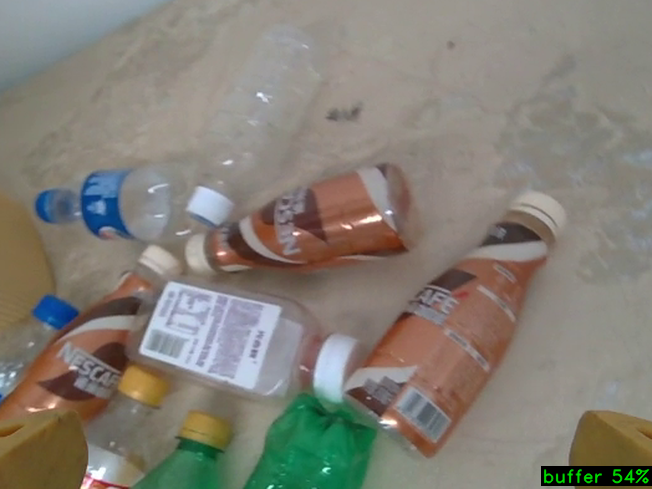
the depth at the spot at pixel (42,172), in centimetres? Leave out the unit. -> 50.6
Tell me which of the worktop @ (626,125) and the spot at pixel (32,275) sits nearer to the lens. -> worktop @ (626,125)
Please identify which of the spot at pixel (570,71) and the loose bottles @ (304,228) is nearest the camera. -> loose bottles @ (304,228)
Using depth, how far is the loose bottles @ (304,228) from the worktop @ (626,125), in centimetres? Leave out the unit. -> 22.0
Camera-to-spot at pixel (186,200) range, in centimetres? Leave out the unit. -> 36.7
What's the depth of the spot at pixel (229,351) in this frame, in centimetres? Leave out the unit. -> 30.0
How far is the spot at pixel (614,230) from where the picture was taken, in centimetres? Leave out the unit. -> 29.4
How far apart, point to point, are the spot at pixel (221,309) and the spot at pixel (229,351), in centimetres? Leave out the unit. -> 3.0
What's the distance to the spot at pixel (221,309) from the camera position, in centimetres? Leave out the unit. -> 31.5
